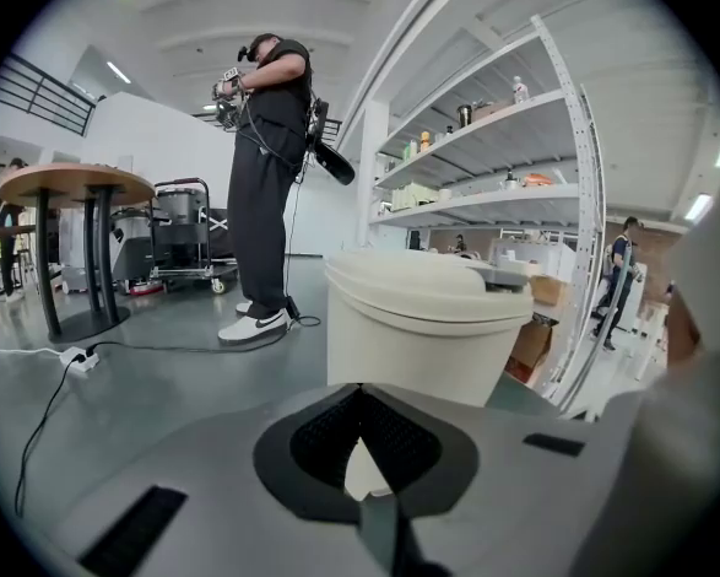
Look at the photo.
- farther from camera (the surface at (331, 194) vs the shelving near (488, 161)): The surface at (331, 194)
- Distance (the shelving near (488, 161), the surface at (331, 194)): 4.49 metres
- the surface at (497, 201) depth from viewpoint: 0.68 metres
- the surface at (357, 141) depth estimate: 2.76 metres
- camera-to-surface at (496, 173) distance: 1.14 metres
